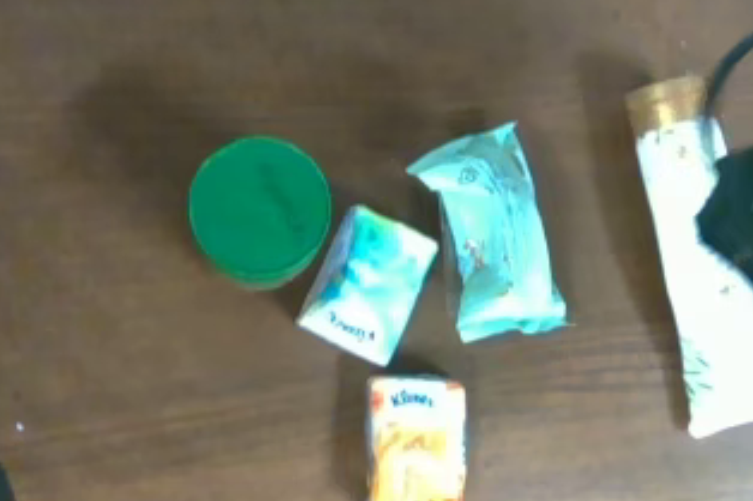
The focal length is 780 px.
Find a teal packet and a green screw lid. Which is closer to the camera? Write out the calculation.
Teal packet: pixel (473, 173), depth ≈ 42.1 cm
Green screw lid: pixel (260, 202), depth ≈ 36.2 cm
Comparison: 36.2 < 42.1
Closer: green screw lid
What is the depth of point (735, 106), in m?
0.52
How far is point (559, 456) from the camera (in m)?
0.46
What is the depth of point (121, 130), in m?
0.44
